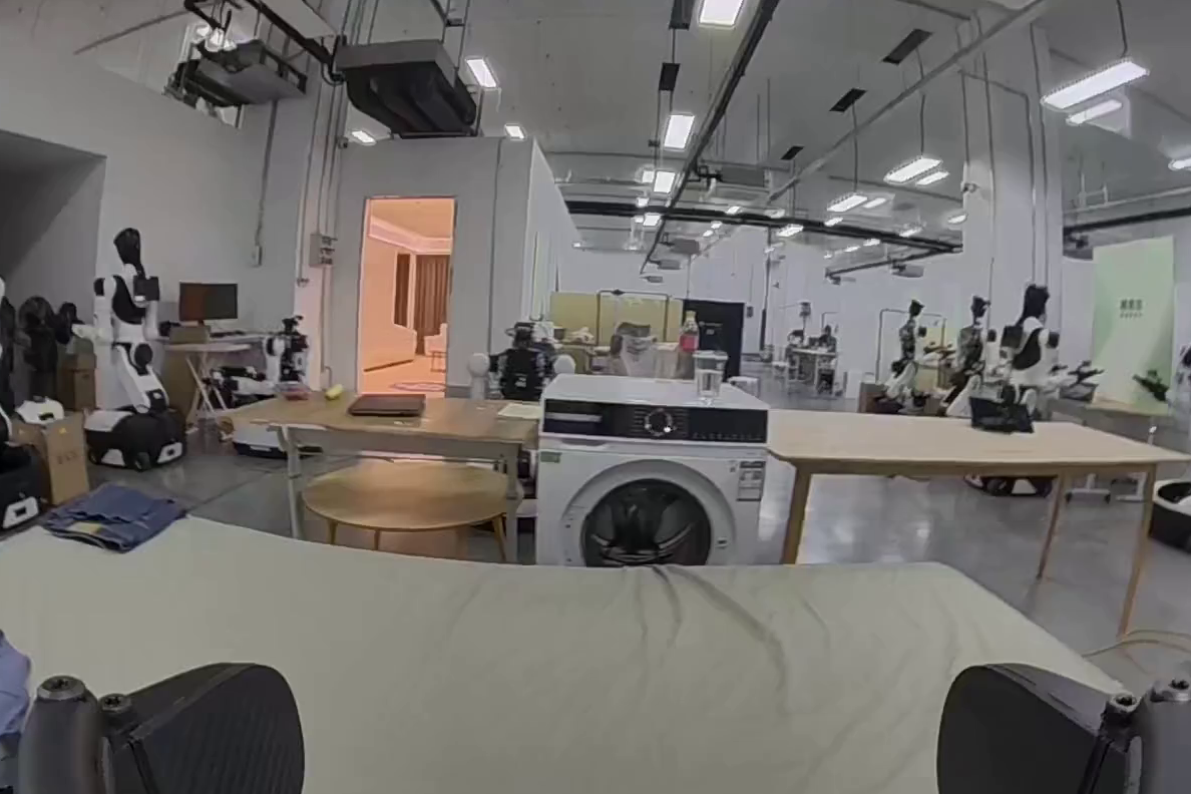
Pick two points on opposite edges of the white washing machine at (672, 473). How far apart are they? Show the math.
True size ~ 57.8 cm
Opposite edges: (536, 468), (764, 478)
Size in the image = sqrt((764 - 536)**2 + (478 - 468)**2) = 228 px
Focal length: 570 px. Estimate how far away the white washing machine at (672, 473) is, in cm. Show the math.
Depth = focal length * true size / size in the image = 570 * 57.8 / 228 = 144.5 cm
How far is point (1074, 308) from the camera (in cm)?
509.4
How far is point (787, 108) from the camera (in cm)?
749.6
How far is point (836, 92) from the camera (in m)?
7.33
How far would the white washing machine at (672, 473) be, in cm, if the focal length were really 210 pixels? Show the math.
Depth = focal length * true size / size in the image = 210 * 57.8 / 228 = 53.2 cm
